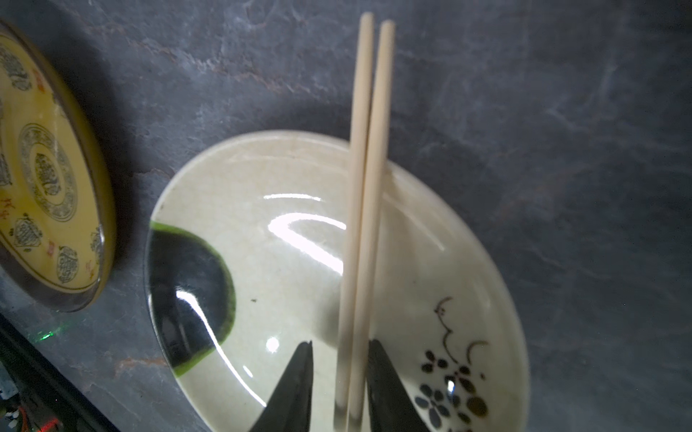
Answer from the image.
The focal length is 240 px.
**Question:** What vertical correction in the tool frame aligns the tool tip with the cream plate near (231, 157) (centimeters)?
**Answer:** It's 6.8 centimeters up.

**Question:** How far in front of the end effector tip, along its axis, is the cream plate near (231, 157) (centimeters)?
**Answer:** Close to 1.8 centimeters.

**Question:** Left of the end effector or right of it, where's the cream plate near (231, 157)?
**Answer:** I'm going with left.

